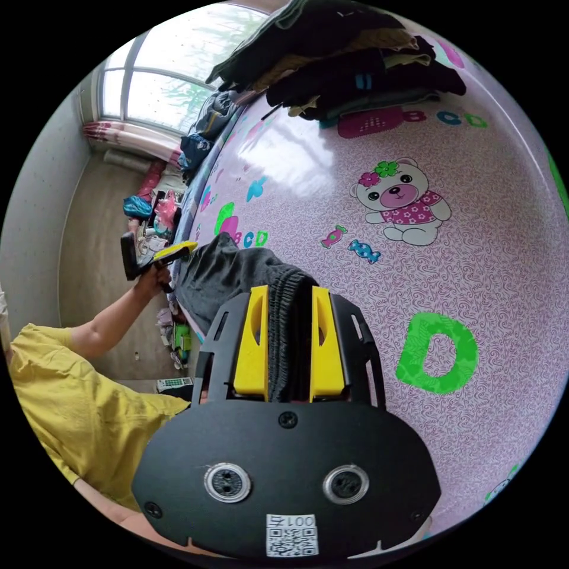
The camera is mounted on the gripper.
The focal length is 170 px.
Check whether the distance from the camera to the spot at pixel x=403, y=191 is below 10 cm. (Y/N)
N
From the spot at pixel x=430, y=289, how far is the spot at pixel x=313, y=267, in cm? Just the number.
19.1
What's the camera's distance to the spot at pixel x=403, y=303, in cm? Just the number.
18.6
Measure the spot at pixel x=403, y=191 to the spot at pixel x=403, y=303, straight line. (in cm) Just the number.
17.0
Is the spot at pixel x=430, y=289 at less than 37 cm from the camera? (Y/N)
Y
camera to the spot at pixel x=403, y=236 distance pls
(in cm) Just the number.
19.2
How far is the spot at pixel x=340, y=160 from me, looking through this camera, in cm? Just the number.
27.2
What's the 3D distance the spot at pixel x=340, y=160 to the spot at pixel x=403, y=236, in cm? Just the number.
21.3
